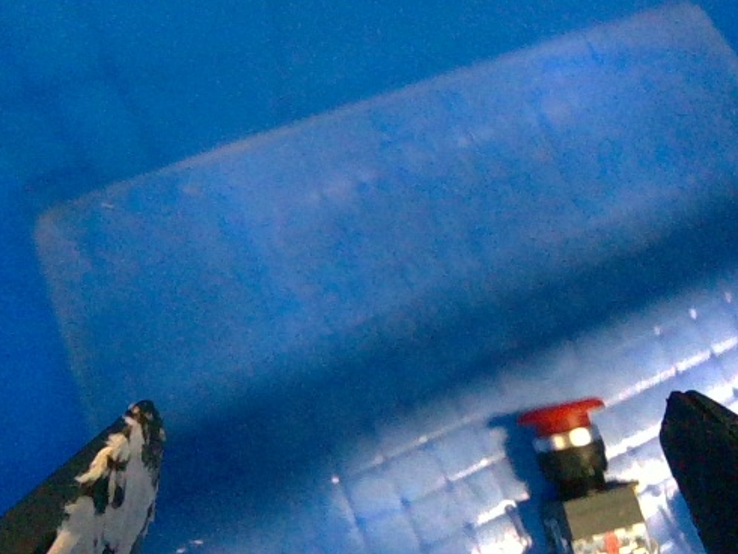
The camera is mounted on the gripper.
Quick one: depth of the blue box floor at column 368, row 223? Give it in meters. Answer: 0.293m.
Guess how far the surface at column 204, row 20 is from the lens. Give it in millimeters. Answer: 206mm.
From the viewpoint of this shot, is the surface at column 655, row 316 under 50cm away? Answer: Yes.
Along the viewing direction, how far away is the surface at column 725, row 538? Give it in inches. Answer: 3.4in.
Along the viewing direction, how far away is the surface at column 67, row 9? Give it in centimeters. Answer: 17.9cm.
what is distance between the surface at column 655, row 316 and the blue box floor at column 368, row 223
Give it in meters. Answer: 0.147m.
